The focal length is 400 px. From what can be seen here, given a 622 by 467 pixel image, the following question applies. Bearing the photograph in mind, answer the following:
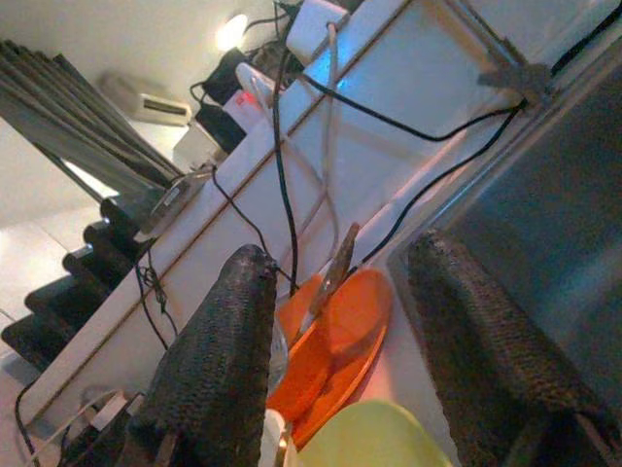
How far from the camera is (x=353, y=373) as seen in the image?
0.331 m

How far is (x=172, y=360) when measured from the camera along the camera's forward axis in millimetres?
65

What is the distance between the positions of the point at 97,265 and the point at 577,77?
74.6cm

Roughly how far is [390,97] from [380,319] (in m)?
0.297

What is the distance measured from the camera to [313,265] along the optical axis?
57.2 centimetres

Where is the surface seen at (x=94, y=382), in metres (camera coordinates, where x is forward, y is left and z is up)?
(0.658, 0.372, -0.252)

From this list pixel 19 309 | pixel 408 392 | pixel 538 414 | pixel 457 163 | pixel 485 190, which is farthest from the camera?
pixel 19 309

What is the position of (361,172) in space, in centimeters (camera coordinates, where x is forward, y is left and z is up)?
(53.7, -6.5, 8.5)

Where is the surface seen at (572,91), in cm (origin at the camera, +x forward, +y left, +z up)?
(42.4, -28.5, 15.7)

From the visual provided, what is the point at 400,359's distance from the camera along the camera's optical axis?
30.0 cm

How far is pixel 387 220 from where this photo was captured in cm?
54.3

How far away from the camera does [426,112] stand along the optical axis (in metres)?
0.510

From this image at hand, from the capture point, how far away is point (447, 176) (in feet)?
1.682

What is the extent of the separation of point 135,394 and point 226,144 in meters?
0.430

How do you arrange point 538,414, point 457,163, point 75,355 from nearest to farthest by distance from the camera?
point 538,414, point 457,163, point 75,355

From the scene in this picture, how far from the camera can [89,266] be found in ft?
2.182

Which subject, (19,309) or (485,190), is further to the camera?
(19,309)

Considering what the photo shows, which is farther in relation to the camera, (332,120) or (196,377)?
(332,120)

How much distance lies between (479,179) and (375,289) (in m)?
0.181

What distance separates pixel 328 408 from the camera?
313mm

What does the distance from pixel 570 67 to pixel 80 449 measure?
0.836 m

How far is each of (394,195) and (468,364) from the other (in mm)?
488

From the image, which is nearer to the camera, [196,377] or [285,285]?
[196,377]
